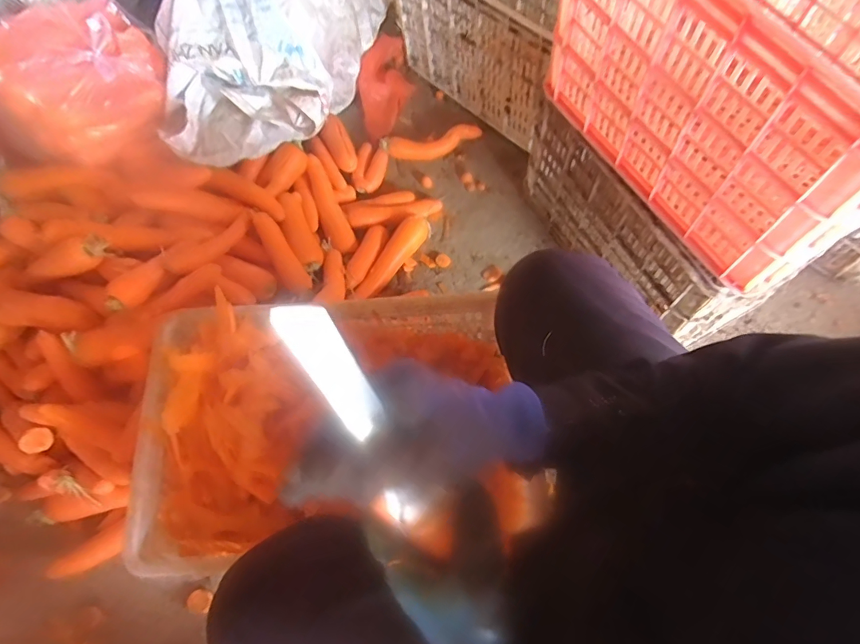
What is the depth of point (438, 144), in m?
1.04
